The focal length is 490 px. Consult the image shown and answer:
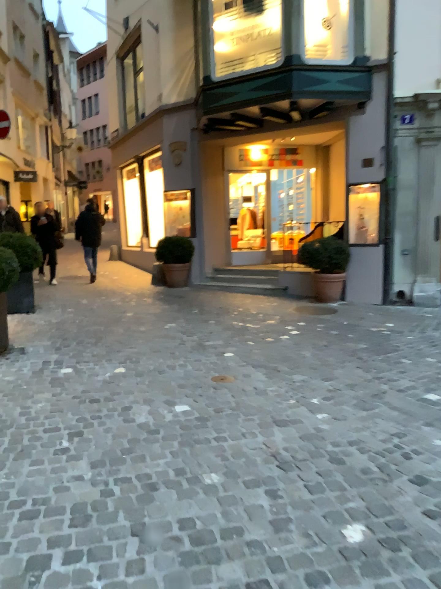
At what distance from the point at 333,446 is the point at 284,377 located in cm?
130

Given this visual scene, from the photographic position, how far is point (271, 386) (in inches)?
153

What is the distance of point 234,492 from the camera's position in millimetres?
2352

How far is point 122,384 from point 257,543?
2155 millimetres

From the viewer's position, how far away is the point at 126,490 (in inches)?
93.3

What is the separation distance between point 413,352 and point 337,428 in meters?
2.07

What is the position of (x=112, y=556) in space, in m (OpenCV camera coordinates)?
(-0.42, 1.04, 1.90)

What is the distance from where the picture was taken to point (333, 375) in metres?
4.16

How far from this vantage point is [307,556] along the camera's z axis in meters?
1.89

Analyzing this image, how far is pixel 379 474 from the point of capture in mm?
2521

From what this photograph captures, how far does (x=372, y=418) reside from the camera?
127 inches

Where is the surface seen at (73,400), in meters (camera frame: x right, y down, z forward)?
(-1.06, 0.81, 3.55)

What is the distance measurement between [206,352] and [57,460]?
7.78ft

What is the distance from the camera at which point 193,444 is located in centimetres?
286

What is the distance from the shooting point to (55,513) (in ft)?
7.17

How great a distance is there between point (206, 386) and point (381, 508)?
187cm

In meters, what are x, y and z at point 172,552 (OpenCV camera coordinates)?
(-0.19, 1.04, 1.93)
